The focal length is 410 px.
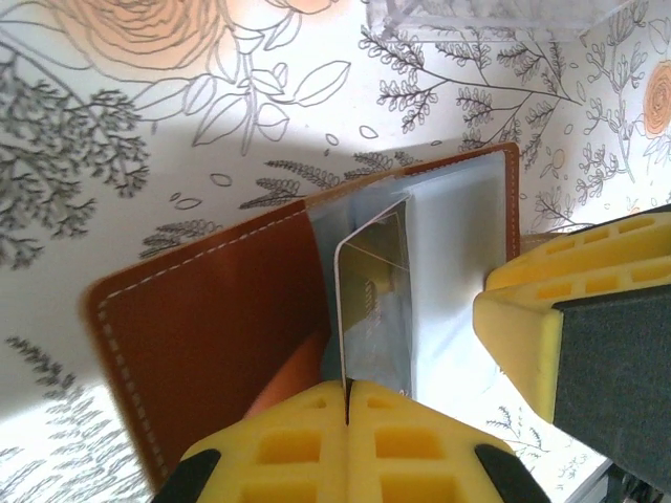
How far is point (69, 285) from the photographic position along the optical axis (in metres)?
0.092

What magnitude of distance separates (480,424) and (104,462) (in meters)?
0.163

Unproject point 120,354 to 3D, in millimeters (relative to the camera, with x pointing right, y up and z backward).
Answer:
(-54, -25, -100)

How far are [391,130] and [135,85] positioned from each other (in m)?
0.074

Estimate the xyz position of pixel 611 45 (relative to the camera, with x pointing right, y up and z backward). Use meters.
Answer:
(0.125, 0.095, -0.186)

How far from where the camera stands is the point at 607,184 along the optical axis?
213 millimetres

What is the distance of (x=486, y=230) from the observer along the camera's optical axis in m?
0.155

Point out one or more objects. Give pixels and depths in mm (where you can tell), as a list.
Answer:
- clear tray (472,13)
- gold-tinted card (372,283): 121 mm

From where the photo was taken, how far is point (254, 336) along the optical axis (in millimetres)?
116

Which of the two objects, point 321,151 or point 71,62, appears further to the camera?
point 321,151

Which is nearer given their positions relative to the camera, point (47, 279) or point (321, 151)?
point (47, 279)

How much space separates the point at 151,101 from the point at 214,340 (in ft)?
0.202

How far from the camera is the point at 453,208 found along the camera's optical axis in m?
0.140

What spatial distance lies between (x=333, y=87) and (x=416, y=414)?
8.9 centimetres

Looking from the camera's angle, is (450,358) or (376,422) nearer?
(376,422)

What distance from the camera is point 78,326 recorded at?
9.5 cm

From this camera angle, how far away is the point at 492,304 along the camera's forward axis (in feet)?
0.417

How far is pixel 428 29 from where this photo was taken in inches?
5.03
